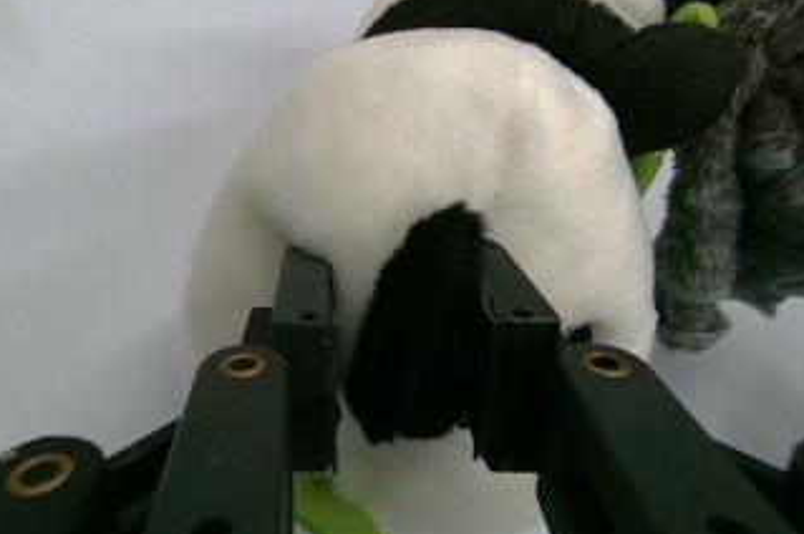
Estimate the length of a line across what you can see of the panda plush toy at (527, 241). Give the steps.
Actual span ≈ 8.0 cm
Edges: (293, 87), (655, 326)
Span in the image = √((655 - 293)² + (326 - 87)²) = 434 px
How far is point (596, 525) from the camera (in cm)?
6.5
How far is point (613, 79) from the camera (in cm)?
13.7
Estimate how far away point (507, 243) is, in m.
0.095
